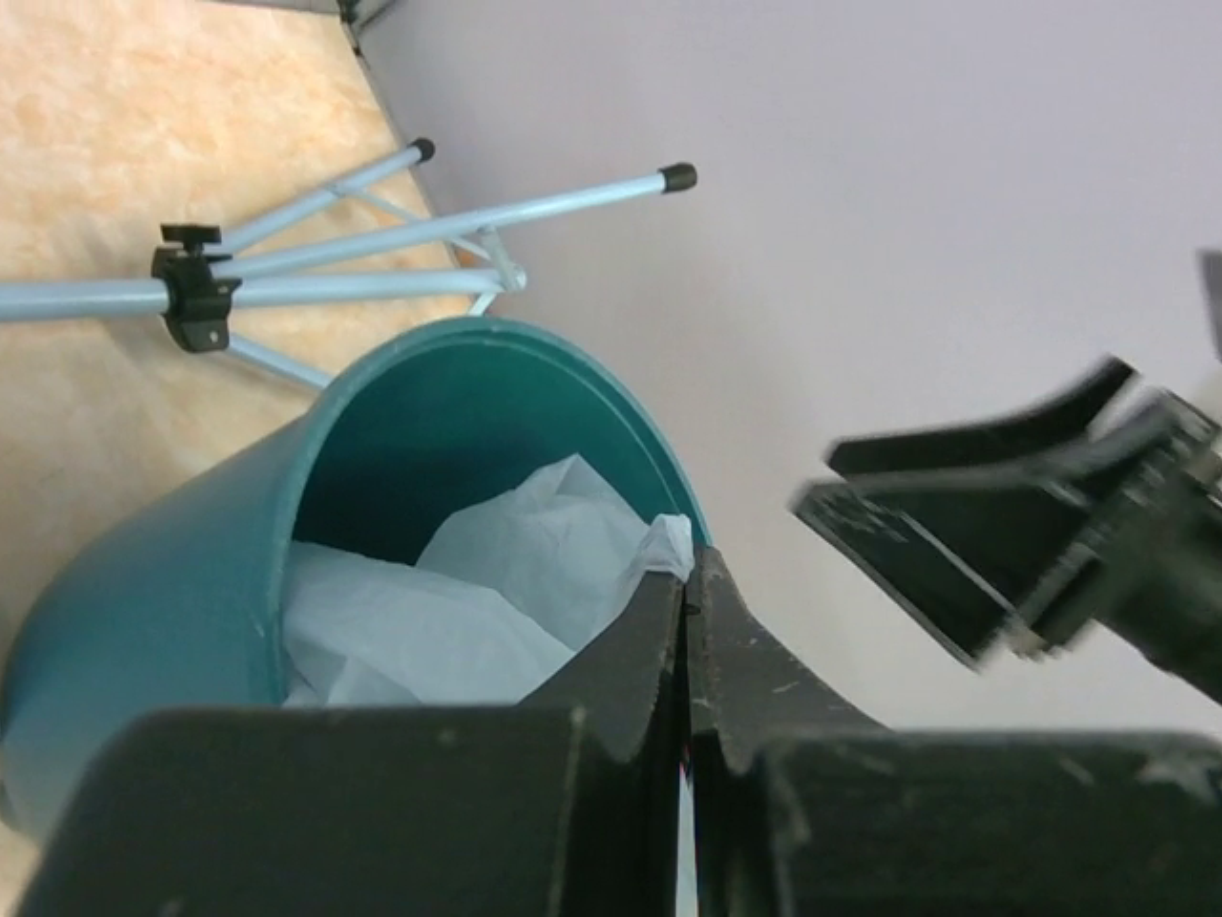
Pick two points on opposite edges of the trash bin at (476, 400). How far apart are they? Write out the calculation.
Real size ≈ 29.6 cm
Edge pixels: (4, 683), (635, 403)
Size in the image = √((635 - 4)² + (683 - 403)²) = 690 px
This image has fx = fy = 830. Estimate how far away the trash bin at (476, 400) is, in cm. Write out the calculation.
Depth = focal length · real size / size in the image = 830 · 29.6 / 690 = 35.6 cm
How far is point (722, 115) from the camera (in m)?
0.65
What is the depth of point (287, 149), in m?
0.60
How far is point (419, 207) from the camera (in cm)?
70.4
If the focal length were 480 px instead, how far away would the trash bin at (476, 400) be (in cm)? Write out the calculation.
Depth = focal length · real size / size in the image = 480 · 29.6 / 690 = 20.6 cm
